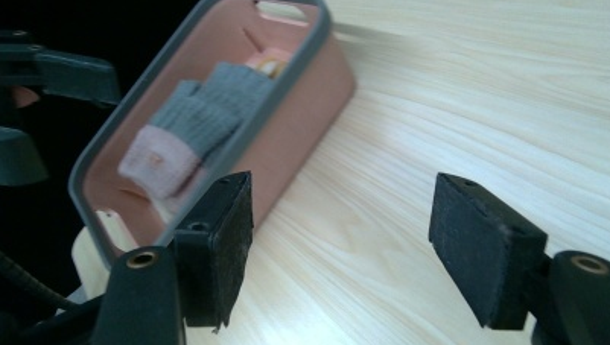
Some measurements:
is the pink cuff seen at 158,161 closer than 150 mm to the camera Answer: No.
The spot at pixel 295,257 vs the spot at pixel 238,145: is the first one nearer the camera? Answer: No.
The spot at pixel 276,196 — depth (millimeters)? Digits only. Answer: 303
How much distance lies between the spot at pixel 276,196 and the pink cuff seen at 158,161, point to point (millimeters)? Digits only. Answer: 107
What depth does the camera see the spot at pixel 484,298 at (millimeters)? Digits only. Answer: 74
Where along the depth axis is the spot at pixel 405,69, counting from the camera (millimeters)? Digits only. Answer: 301
